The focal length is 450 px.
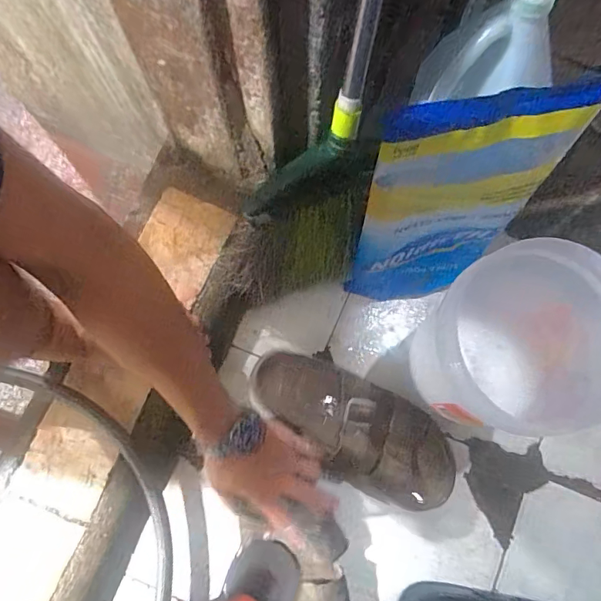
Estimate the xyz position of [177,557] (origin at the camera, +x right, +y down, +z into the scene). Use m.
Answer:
(-0.144, 0.303, 0.500)

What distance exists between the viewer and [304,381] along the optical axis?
21.30 inches

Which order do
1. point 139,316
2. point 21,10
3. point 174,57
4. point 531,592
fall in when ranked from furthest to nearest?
point 21,10, point 531,592, point 174,57, point 139,316

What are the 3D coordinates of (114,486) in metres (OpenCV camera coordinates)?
(-0.209, 0.211, 0.491)

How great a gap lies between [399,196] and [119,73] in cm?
63.8

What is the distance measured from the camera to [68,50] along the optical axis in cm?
83.3

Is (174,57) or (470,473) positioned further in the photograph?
(470,473)

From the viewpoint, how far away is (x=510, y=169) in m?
0.40

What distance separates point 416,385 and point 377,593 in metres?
0.25

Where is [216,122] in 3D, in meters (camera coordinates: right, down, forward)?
(-0.087, -0.181, 0.498)

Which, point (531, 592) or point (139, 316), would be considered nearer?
point (139, 316)

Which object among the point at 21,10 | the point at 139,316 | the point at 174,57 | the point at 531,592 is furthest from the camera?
the point at 21,10

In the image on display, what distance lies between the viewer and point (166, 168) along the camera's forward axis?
61.4 cm

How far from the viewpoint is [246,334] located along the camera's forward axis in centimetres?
58.4

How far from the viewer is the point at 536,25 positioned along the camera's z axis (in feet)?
1.35

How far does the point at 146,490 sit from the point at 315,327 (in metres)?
0.28

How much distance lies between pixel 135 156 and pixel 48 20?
1.040ft

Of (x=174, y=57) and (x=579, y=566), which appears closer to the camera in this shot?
(x=174, y=57)

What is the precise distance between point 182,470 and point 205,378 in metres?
0.19

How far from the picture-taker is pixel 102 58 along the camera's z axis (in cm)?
81.1

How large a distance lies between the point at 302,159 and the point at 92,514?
44.5 cm

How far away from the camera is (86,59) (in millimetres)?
833

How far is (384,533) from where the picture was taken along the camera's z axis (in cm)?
50.9
